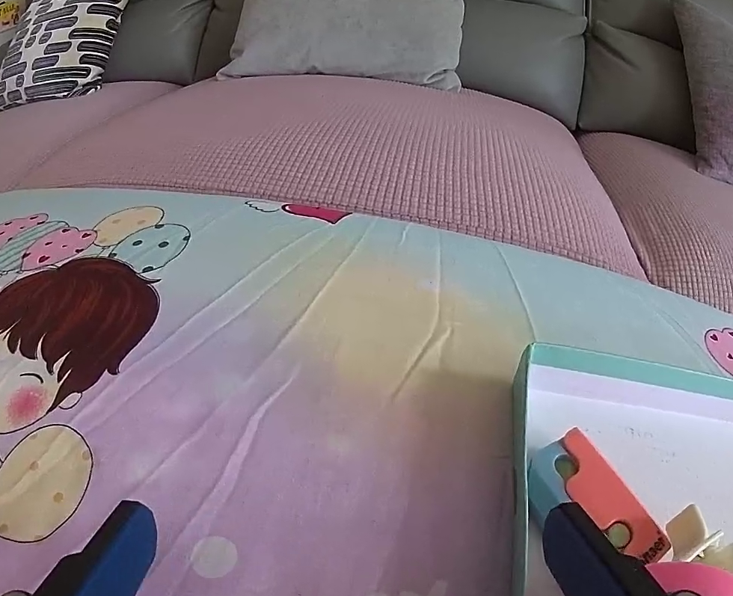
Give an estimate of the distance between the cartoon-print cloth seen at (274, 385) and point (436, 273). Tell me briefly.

12.8 centimetres

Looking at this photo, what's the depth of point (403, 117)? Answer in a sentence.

The camera is 53.8 centimetres from point (403, 117).

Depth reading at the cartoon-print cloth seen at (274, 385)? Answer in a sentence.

It's about 21.2 centimetres away.

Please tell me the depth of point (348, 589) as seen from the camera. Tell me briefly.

Somewhere near 14.3 centimetres.

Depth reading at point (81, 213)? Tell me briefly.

Roughly 33.9 centimetres.

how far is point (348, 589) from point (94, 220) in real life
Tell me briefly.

Around 33.6 centimetres.

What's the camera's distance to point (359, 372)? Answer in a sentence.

Its depth is about 22.2 centimetres.

